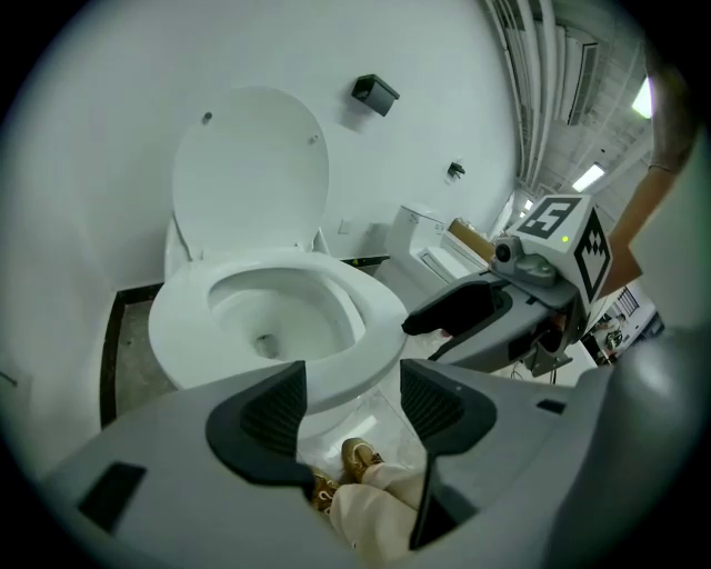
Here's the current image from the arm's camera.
Out of the lid at 250,167 and the spot at pixel 441,219, which one is the farther away? -> the spot at pixel 441,219
Length of the straight line joining the lid at 250,167 and the spot at pixel 211,195? -> ~10.7 centimeters
The spot at pixel 470,190: how much farther than the spot at pixel 503,297? -> ~161.1 centimeters
How far off is the spot at pixel 211,195 from whoever took this picture? -> ~27.5 centimeters
which of the spot at pixel 479,217 and the spot at pixel 496,173 does the camera see from farther away -> the spot at pixel 479,217
Need depth of the spot at pixel 372,203 from the camera. -> ~102.3 centimeters
